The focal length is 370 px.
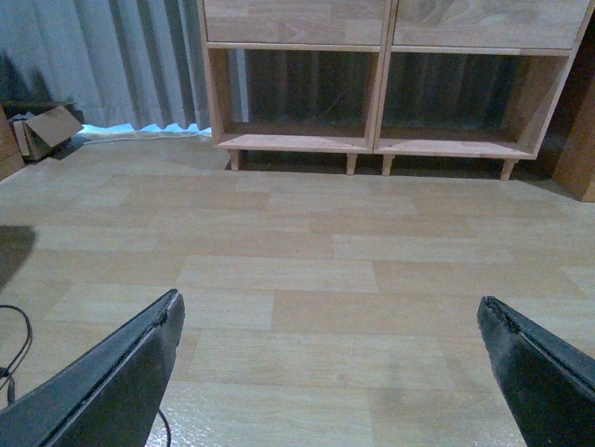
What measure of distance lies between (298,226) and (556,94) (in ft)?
3.37

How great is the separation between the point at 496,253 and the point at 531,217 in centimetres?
28.6

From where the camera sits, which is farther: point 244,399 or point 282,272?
point 282,272

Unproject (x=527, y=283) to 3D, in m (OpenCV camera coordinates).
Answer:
(0.572, 0.137, 0.914)

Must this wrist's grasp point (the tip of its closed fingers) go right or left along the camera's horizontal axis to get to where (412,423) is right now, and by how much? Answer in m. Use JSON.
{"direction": "right", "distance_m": 0.182}

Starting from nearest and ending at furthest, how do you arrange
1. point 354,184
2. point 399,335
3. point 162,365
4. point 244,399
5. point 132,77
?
point 162,365
point 244,399
point 399,335
point 354,184
point 132,77

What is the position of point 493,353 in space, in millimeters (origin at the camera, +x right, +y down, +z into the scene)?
(51, 32, 95)

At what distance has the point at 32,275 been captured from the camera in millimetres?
905

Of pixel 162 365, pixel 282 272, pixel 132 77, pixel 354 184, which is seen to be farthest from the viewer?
pixel 132 77

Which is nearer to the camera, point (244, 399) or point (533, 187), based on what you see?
point (244, 399)

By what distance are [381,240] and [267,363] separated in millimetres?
516

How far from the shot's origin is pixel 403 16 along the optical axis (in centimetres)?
114.7

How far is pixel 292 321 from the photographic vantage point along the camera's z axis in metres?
0.80

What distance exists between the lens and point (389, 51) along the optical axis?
1196mm

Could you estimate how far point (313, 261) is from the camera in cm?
97.6

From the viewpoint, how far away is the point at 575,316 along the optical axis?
32.45 inches

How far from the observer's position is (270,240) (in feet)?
3.45

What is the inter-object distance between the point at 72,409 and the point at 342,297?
824 mm

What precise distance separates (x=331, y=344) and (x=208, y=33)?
103.6cm

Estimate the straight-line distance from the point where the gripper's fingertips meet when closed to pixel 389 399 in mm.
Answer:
630

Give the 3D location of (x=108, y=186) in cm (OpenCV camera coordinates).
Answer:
(-68.3, -15.1, 133.4)

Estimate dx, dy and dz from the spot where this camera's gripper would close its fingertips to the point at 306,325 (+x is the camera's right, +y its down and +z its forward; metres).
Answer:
(0.010, 0.184, 0.684)

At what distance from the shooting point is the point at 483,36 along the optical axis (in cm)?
116.3

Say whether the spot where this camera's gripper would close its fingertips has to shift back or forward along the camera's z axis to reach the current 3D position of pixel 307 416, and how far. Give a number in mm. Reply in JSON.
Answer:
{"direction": "forward", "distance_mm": 515}

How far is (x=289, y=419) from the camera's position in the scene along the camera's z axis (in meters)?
0.61

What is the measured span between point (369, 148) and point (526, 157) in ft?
1.96

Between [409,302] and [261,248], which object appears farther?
[261,248]
